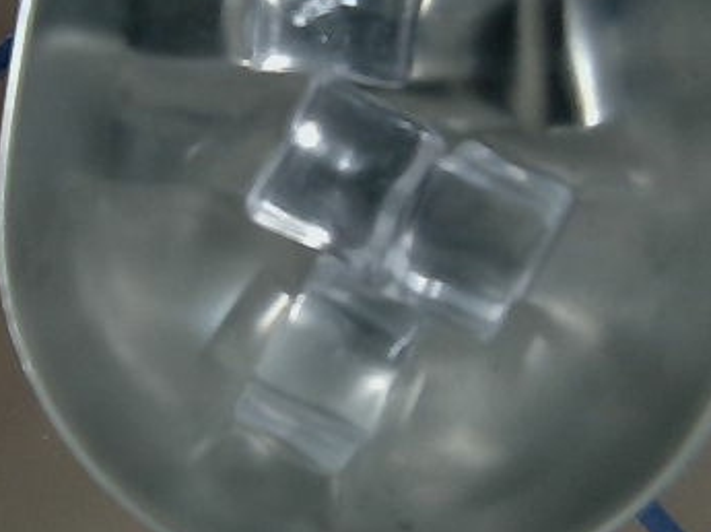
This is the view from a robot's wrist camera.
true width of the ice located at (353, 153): 2 cm
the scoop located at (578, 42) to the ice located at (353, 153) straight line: 5 cm
